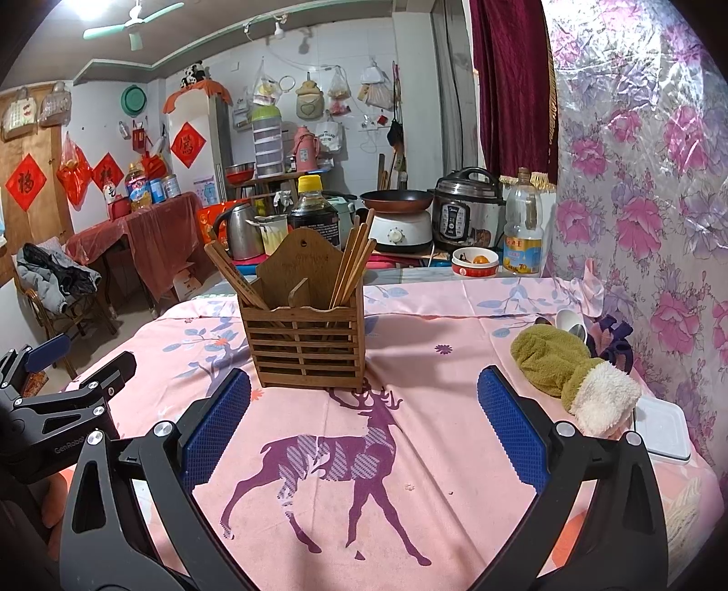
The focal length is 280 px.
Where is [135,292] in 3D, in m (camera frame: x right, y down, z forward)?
(-2.145, 0.015, 1.979)

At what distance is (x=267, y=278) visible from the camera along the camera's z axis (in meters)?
0.362

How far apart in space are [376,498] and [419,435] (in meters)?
0.085

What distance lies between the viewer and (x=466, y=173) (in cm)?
88.4

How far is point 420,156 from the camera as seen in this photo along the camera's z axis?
80.01 inches

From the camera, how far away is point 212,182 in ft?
6.744

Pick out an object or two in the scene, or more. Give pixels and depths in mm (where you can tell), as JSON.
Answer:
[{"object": "soy sauce bottle", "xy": [314, 214], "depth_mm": 361}, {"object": "white flat box", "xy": [660, 428]}, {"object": "oil bottle", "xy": [523, 237], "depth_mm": 613}]

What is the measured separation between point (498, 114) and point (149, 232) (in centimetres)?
197.0

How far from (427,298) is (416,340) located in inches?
5.87

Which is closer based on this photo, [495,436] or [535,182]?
[495,436]

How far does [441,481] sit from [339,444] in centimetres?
11.0

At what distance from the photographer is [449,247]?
90.4 centimetres

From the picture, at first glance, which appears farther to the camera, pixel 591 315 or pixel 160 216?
pixel 160 216

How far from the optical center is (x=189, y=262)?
1.877m

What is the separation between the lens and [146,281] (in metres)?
1.372

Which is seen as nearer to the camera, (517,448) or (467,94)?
(517,448)

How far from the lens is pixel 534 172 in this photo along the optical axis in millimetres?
550

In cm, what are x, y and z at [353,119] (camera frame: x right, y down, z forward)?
(-9.7, -147.0, 207.7)
